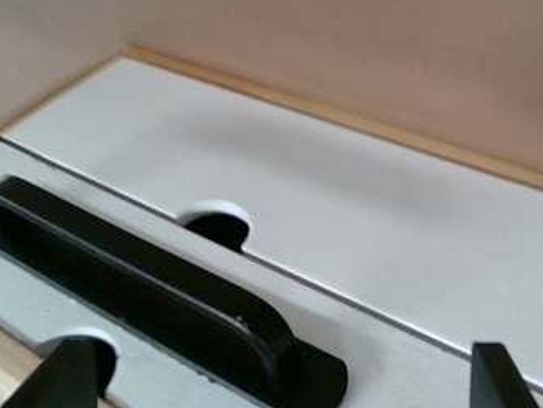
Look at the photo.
1. Please give the three-axis offset from the jaws to the handle seen at [281, 377].
left 0.2 inches, then down 1.3 inches, then forward 2.0 inches
